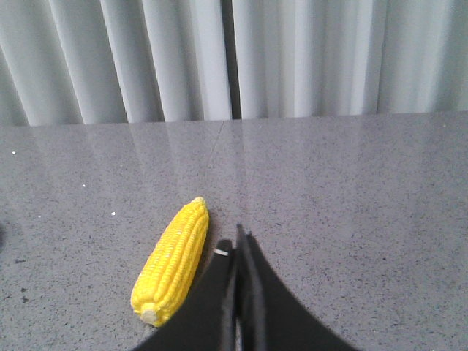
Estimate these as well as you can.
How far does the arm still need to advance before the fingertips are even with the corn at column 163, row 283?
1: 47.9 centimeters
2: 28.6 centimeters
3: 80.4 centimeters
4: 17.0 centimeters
4
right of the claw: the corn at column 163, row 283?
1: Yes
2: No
2
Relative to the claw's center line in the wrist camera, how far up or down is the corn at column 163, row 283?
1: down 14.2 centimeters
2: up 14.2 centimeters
1
